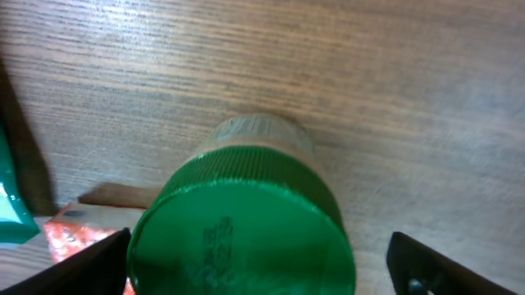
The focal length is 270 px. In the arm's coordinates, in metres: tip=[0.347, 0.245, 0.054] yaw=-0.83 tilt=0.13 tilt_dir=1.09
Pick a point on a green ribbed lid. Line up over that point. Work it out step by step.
Green ribbed lid: at (246, 221)
Where the gripper would land: (259, 244)
Gap right in the image ≈ -0.003 m
Gap up in the image ≈ 0.019 m
Image right, in the arm's axes = (cos(yaw), sin(yaw)) = (cos(-0.83), sin(-0.83)) = (0.675, -0.738)
Image up, in the arm's axes = (-sin(yaw), cos(yaw)) = (0.738, 0.675)
Move = gap right * image right + gap up * image up = -0.003 * (0.675, -0.738) + 0.019 * (0.738, 0.675) = (0.012, 0.015) m
New position = tip + move = (0.347, 0.245) + (0.012, 0.015) = (0.359, 0.260) m
Distance to move = sqrt(0.012^2 + 0.015^2) = 0.019 m
Lined up to begin with (within 0.02 m)? 0.019 < 0.02, so yes
